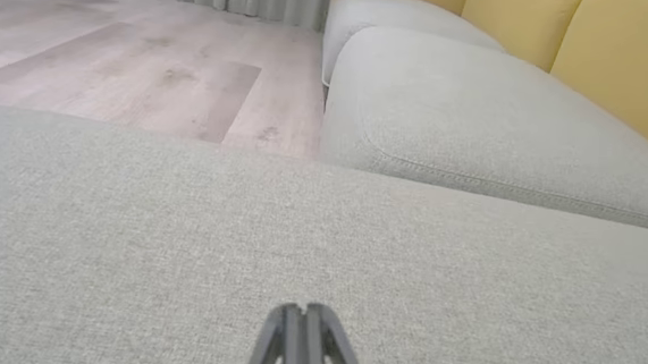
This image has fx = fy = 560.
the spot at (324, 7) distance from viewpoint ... 3.62m
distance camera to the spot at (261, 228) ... 0.32m
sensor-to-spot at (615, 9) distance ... 1.40m
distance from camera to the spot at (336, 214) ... 0.36m
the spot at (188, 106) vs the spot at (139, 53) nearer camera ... the spot at (188, 106)
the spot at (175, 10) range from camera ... 3.20m
